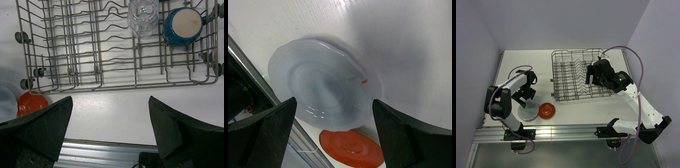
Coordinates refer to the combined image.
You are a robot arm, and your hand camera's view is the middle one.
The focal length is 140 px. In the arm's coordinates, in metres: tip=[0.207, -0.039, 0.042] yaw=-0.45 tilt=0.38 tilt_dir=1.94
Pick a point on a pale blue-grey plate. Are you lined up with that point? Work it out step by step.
Pale blue-grey plate: pixel (322, 91)
Where the gripper would land: (344, 80)
Error right in the image ≈ -0.033 m
Error up in the image ≈ -0.027 m
Image right, in the arm's axes = (cos(yaw), sin(yaw)) = (cos(-0.45), sin(-0.45)) = (0.900, -0.435)
Image up, in the arm's axes = (-sin(yaw), cos(yaw)) = (0.435, 0.900)
Move = error right * image right + error up * image up = -0.033 * (0.900, -0.435) + (-0.027) * (0.435, 0.900) = (-0.041, -0.010) m
New position = tip + move = (0.207, -0.039) + (-0.041, -0.010) = (0.166, -0.049) m
Length of the move = sqrt((-0.041)^2 + (-0.010)^2) = 0.042 m
Lined up (within 0.02 m)? 0.042 >= 0.02, so no
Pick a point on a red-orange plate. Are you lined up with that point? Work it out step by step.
Red-orange plate: pixel (352, 148)
Where the gripper would land: (344, 80)
Error right in the image ≈ 0.022 m
Error up in the image ≈ -0.143 m
Image right, in the arm's axes = (cos(yaw), sin(yaw)) = (cos(-0.45), sin(-0.45)) = (0.900, -0.435)
Image up, in the arm's axes = (-sin(yaw), cos(yaw)) = (0.435, 0.900)
Move = error right * image right + error up * image up = 0.022 * (0.900, -0.435) + (-0.143) * (0.435, 0.900) = (-0.042, -0.138) m
New position = tip + move = (0.207, -0.039) + (-0.042, -0.138) = (0.165, -0.177) m
Length of the move = sqrt((-0.042)^2 + (-0.138)^2) = 0.144 m
Lined up (within 0.02 m)? 0.144 >= 0.02, so no
